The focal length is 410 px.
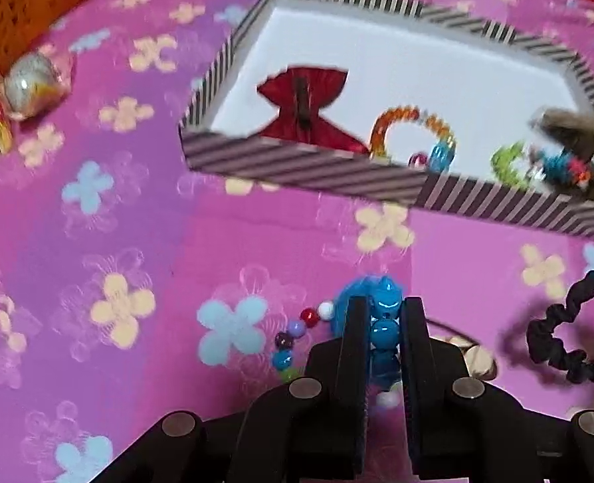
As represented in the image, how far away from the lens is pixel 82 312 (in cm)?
20.1

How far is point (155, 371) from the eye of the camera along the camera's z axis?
7.42 inches

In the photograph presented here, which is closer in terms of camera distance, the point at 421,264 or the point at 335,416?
the point at 335,416

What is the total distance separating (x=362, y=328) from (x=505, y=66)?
1.203 ft

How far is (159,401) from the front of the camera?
0.181 meters

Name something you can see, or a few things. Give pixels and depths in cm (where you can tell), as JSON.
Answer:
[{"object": "blue bead bracelet", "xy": [381, 311]}, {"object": "striped box", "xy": [321, 170], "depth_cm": 22.9}]

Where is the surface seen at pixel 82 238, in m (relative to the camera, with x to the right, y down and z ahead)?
(-0.132, 0.000, 0.225)

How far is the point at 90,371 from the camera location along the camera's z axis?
0.185m

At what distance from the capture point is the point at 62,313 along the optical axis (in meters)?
0.199

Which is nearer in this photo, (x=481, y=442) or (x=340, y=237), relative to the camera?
(x=481, y=442)

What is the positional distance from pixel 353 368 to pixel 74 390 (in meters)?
0.168

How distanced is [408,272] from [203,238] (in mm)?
117

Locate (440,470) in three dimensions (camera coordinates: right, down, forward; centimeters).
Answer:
(2.4, 4.2, 6.3)

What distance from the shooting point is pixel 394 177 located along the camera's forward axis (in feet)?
0.734

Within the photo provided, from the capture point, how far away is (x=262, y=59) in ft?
1.037

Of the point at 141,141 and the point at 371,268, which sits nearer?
the point at 371,268

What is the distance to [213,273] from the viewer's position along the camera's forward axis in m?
0.218

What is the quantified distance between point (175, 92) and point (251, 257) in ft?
0.523
